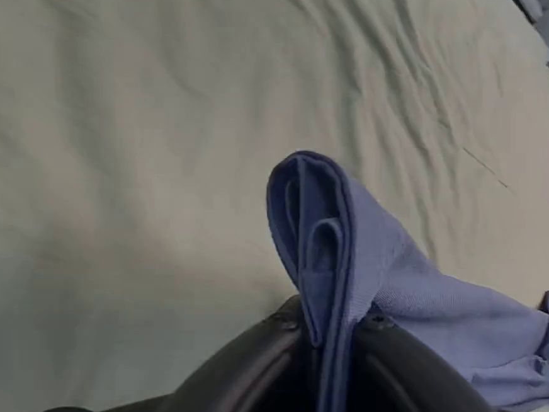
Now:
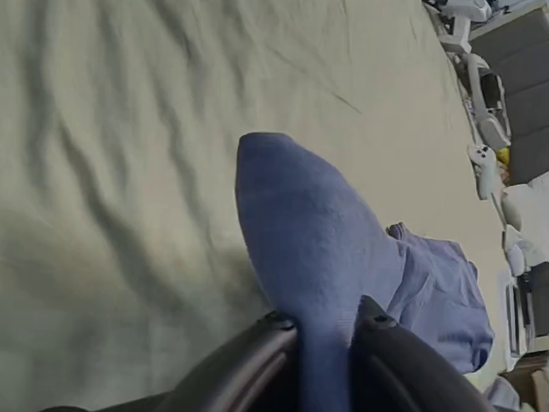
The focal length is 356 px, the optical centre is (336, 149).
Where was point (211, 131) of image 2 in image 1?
[437, 216]
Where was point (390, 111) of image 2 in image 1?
[532, 189]
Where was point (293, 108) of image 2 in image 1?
[477, 195]
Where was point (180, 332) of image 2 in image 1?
hidden
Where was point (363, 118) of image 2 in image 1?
[516, 199]
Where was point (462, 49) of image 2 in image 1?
out of view
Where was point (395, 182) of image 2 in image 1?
[532, 250]
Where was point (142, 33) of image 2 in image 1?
[399, 146]
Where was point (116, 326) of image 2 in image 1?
hidden
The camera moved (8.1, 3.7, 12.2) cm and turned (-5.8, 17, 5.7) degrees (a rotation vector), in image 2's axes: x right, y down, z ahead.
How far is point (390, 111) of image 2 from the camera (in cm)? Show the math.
In image 1: (532, 189)
Lens distortion: too large to triangulate
Depth by eye ≈ 47.4 cm
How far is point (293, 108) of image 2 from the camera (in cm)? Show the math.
In image 1: (477, 195)
Lens distortion: too large to triangulate
Depth by eye ≈ 30.0 cm
